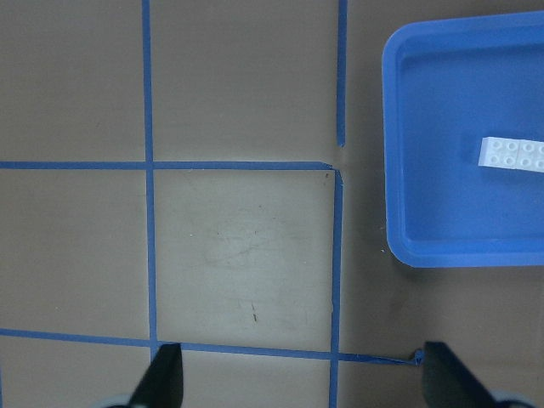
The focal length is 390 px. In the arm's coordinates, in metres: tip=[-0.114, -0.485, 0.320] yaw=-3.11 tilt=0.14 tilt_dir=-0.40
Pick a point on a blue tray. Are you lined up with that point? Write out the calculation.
Blue tray: pixel (463, 78)
Where the gripper would land: (320, 237)
Offset right in the picture ~ 0.163 m
Offset up in the picture ~ 0.182 m
Picture right, in the arm's axes = (cos(yaw), sin(yaw)) = (cos(-3.11), sin(-3.11)) = (-1.000, -0.032)
Picture up, in the arm's axes = (-sin(yaw), cos(yaw)) = (0.032, -1.000)
Move = offset right * picture right + offset up * picture up = 0.163 * (-1.000, -0.032) + 0.182 * (0.032, -1.000) = (-0.157, -0.187) m
New position = tip + move = (-0.114, -0.485) + (-0.157, -0.187) = (-0.271, -0.672) m
Length of the move = sqrt((-0.157)**2 + (-0.187)**2) = 0.244 m
Lined up (within 0.02 m)? 0.244 >= 0.02, so no
